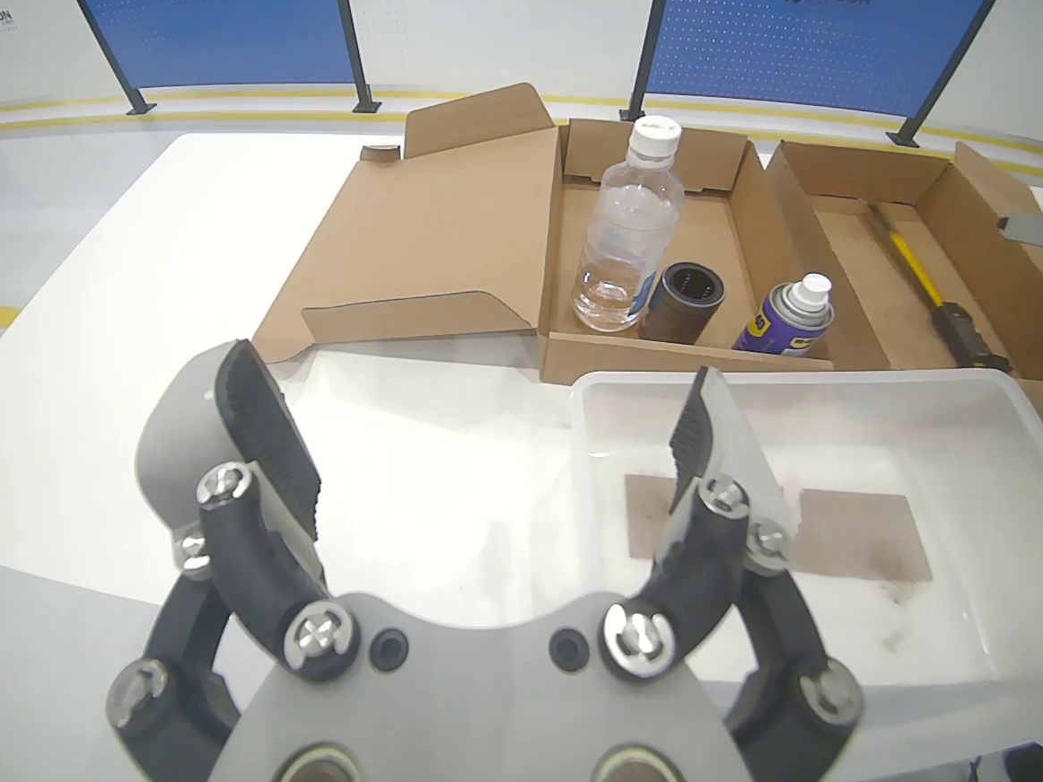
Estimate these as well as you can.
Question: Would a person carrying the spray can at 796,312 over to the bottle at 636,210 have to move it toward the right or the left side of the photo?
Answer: left

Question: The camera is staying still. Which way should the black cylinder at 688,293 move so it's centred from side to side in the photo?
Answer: left

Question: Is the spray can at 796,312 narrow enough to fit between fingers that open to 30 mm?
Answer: nope

